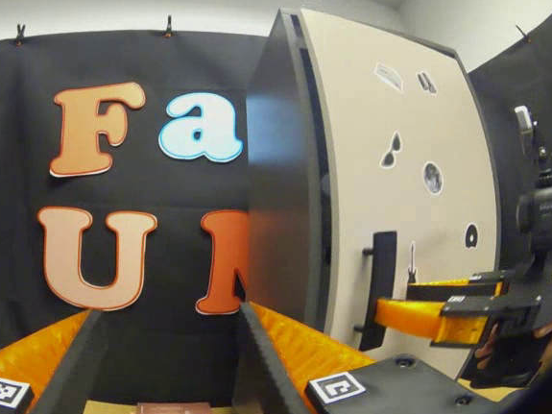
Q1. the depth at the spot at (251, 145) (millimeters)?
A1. roughly 676 mm

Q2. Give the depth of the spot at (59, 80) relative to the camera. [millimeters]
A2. roughly 688 mm

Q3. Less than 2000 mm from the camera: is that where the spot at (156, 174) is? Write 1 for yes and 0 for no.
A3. 1

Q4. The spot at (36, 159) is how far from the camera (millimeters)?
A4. roughly 630 mm

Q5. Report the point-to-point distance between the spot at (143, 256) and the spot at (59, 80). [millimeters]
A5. roughly 675 mm

